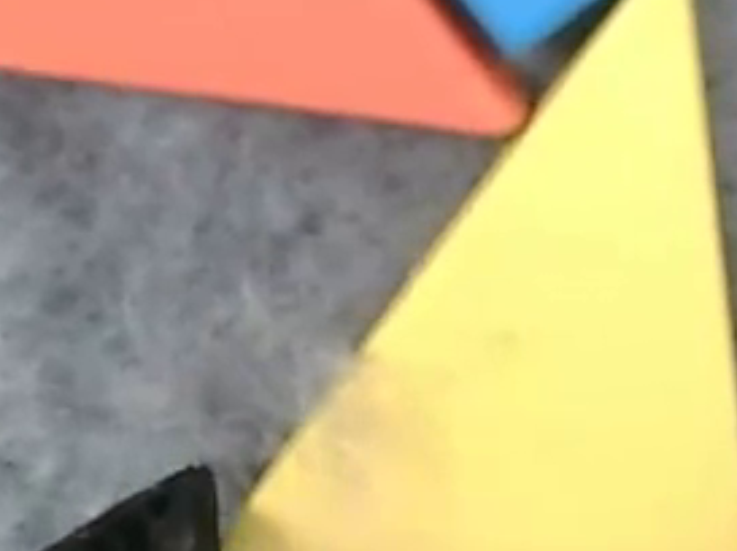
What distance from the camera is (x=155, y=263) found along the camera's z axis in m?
0.11

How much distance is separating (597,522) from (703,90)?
3.9cm

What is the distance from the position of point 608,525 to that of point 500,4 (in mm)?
48

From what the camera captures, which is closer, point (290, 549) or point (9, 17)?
point (9, 17)

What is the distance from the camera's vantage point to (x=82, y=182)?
106 millimetres

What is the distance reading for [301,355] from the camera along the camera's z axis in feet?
0.36

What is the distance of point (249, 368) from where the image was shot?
0.11 m

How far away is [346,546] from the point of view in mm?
115

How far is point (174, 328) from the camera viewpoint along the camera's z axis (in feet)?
0.36

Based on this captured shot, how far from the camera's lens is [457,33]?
3.56 inches

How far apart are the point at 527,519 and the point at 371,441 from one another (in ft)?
0.05

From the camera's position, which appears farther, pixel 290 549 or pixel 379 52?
pixel 290 549

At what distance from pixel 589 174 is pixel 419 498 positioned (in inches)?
1.37

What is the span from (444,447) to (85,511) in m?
0.04

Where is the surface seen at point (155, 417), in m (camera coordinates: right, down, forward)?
(-0.021, 0.014, 0.116)

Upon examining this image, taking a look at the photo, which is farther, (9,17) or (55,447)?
(55,447)

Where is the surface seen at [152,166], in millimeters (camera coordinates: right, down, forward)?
(-19, -9, 105)

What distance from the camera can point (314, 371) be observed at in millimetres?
111

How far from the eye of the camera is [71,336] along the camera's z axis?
113 mm

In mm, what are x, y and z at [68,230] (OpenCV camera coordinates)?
(-27, -4, 108)
